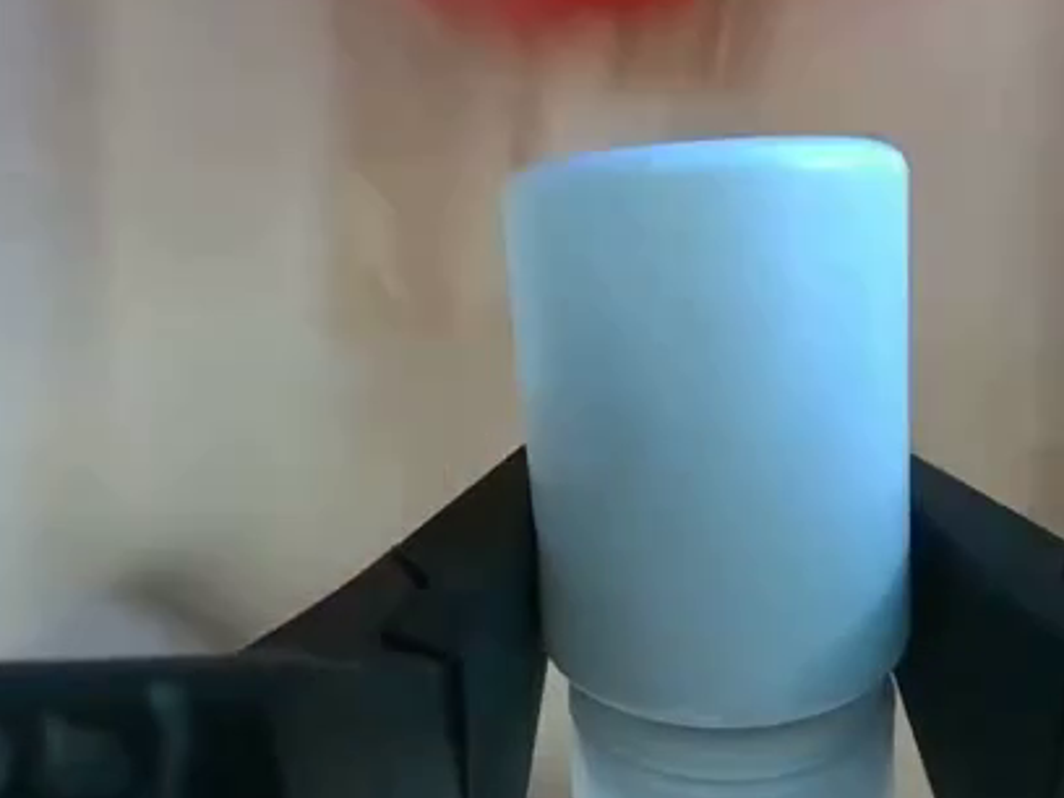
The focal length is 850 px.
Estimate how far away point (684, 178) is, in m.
0.07
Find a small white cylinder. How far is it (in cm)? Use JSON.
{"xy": [708, 413], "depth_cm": 7.1}
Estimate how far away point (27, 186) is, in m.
0.15
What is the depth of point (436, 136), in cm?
14.8
